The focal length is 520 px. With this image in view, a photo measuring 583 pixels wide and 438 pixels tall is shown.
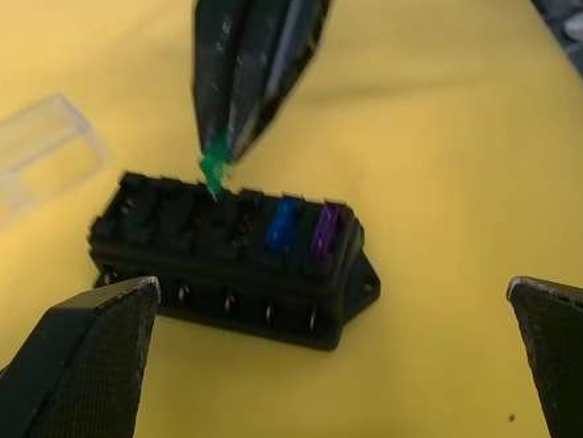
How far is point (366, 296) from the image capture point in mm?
174

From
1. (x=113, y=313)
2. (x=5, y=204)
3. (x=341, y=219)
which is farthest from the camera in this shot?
(x=5, y=204)

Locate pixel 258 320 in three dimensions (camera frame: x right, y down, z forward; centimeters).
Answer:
(-1.1, 3.4, 17.1)

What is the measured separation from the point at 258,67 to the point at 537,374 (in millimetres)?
99

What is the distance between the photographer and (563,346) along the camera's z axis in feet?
0.271

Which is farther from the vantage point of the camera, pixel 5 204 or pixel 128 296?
pixel 5 204

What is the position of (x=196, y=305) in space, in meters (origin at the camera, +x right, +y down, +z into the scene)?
(-0.033, 0.030, 0.178)

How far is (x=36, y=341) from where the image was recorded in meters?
0.067

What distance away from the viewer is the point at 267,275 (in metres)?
0.162

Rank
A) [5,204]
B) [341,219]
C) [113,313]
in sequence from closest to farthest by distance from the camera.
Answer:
[113,313]
[341,219]
[5,204]

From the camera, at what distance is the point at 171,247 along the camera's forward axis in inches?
6.67

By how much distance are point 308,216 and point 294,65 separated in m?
0.050

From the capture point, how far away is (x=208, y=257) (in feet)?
0.549

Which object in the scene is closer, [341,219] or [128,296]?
[128,296]

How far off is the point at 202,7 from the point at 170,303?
96 mm

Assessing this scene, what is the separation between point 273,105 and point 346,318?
73mm

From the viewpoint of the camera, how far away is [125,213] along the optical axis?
0.183 metres

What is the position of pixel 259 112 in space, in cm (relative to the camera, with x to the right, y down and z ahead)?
(-0.9, -2.9, 14.3)

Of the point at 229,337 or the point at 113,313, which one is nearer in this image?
the point at 113,313

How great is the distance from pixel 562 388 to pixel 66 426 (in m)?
0.075

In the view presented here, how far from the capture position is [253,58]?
141 mm

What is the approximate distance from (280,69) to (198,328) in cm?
9.2

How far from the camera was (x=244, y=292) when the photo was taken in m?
0.170
